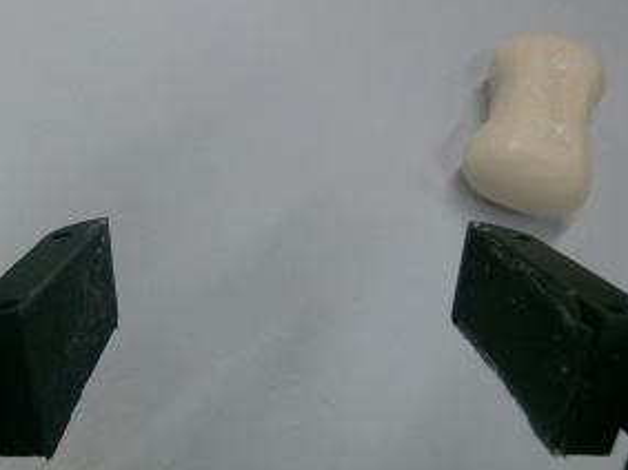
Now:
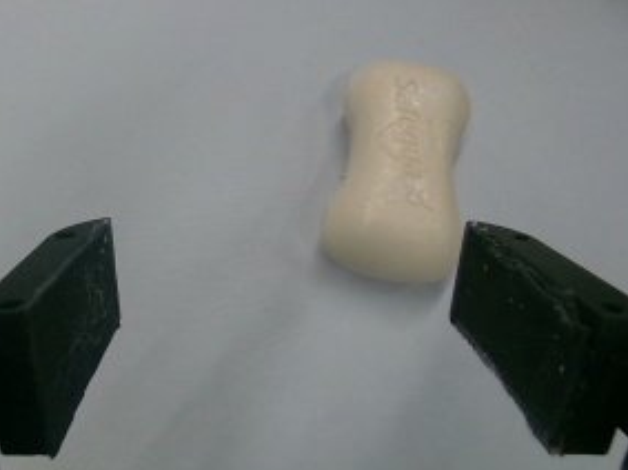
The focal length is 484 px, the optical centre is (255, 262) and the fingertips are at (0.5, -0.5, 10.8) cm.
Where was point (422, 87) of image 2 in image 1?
[569, 55]
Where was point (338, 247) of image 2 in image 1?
[477, 172]
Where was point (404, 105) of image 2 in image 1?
[552, 67]
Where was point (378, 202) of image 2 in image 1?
[524, 134]
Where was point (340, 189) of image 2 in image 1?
[484, 127]
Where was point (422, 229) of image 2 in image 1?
[562, 162]
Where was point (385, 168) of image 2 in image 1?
[531, 111]
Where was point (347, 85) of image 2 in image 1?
[495, 52]
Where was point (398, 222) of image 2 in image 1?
[540, 153]
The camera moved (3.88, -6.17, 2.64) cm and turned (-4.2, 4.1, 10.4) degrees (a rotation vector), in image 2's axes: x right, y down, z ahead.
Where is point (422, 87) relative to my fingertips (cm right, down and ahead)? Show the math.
In image 1: (569, 55)
Lens distortion: small
Without the rotation = (569, 55) rotated by (4.2, -4.1, -10.4) degrees = (488, -30)
Parallax in y = -30 - 87 = -117 px
Pixels from centre = -30 - 262 = -292 px
Depth = (focal length · move down - pixels from centre · move ahead) / parallax = (484 · (-6.17) - (-292) · 2.64) / (-117) = (-2986.28 - (-770.88)) / (-117) = -2215.4 / (-117) = 18.9 cm
Right of the camera = (x - centre x) · depth / focal length = (422 - 255) · 18.9 / 484 = 6.5 cm
Down from the camera = (y - centre y) · depth / focal length = (87 - 262) · 18.9 / 484 = -6.8 cm
Offset = (right, down, depth) - fingertips = (6.5, -6.8, 18.9) - (0.5, -0.5, 10.8) = (6.0, -6.3, 8.1) cm
Between the fingers? no
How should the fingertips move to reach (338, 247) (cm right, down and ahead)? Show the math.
In image 1: (477, 172)
Lens distortion: small
Without the rotation = (477, 172) rotated by (4.2, -4.1, -10.4) degrees = (418, 103)
Parallax in y = 103 - 247 = -144 px
Pixels from centre = 103 - 262 = -159 px
Depth = (focal length · move down - pixels from centre · move ahead) / parallax = (484 · (-6.17) - (-159) · 2.64) / (-144) = (-2986.28 - (-419.76)) / (-144) = -2566.52 / (-144) = 17.8 cm
Right of the camera = (x - centre x) · depth / focal length = (338 - 255) · 17.8 / 484 = 3.1 cm
Down from the camera = (y - centre y) · depth / focal length = (247 - 262) · 17.8 / 484 = -0.6 cm
Offset = (right, down, depth) - fingertips = (3.1, -0.6, 17.8) - (0.5, -0.5, 10.8) = (2.6, -0.1, 7.0) cm
Between the fingers? no
